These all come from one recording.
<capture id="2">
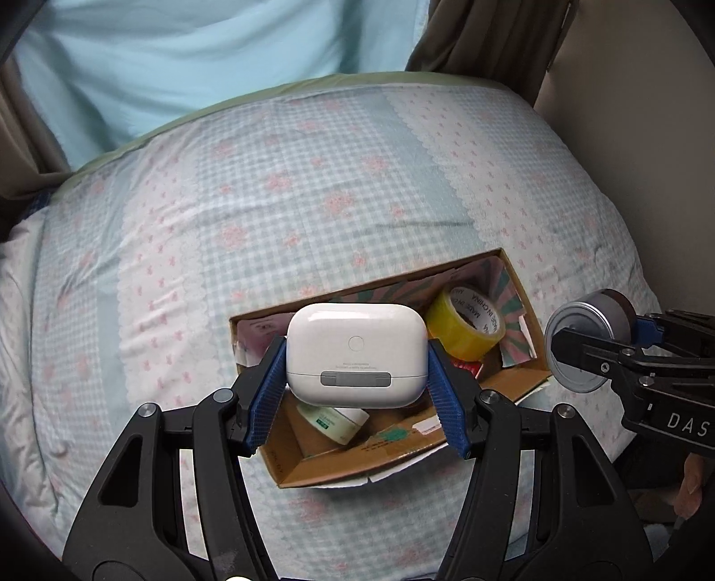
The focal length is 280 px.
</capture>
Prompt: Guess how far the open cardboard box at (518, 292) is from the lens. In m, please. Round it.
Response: roughly 0.28m

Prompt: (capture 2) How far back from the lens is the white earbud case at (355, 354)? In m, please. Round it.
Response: roughly 0.10m

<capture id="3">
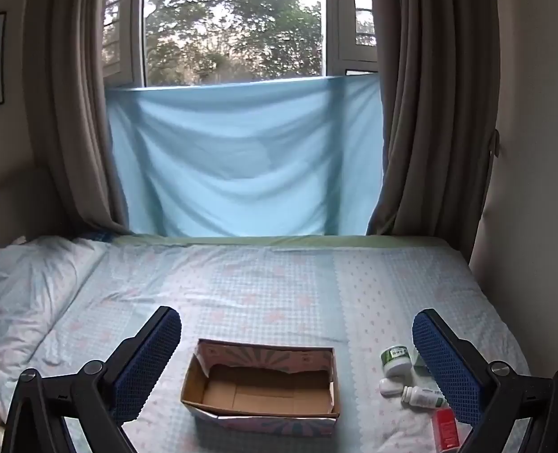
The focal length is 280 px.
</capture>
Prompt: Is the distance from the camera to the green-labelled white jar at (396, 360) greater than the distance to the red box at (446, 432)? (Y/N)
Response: Y

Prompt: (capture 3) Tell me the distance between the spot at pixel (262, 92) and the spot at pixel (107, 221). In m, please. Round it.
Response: roughly 0.92m

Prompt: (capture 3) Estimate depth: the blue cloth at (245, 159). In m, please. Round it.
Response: roughly 1.18m

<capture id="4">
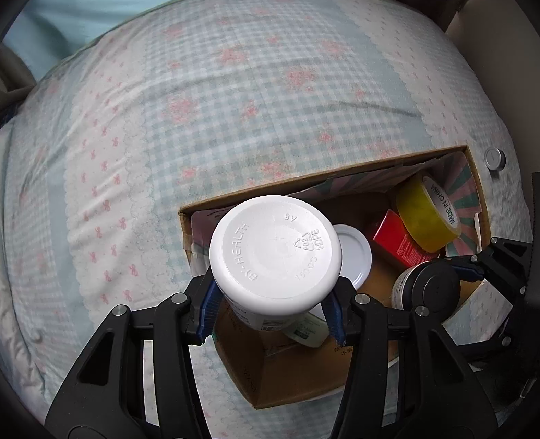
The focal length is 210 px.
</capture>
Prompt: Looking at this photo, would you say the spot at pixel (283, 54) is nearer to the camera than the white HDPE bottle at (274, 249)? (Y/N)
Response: N

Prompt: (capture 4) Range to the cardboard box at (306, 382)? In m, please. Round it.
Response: roughly 0.14m

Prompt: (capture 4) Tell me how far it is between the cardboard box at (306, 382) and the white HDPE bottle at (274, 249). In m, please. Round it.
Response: roughly 0.15m

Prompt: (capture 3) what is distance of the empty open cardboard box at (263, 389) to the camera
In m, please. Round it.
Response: roughly 0.56m

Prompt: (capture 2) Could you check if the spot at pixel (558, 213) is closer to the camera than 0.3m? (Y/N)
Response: N

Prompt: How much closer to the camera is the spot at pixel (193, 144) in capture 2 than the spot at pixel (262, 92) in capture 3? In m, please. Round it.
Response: 0.60m

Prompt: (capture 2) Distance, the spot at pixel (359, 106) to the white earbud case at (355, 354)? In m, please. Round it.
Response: roughly 0.57m

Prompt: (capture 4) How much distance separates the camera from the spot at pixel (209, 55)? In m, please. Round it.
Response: roughly 0.24m

